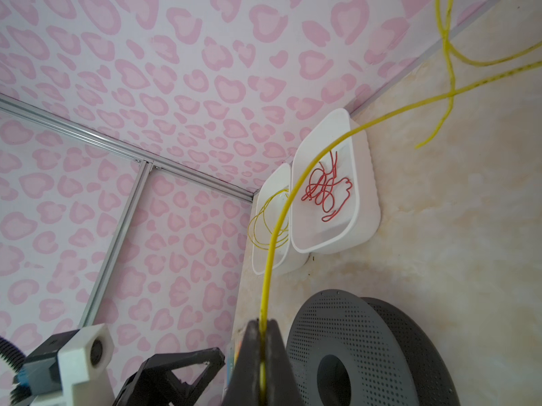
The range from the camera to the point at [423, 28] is 373 mm.
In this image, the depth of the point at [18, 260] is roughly 560 mm.
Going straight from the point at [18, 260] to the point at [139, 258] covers 281 mm.
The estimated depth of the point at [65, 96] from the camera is 597 mm.
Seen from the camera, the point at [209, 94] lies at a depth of 536 mm.
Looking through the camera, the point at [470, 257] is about 250 mm away.
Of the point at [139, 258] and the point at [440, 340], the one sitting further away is the point at [139, 258].
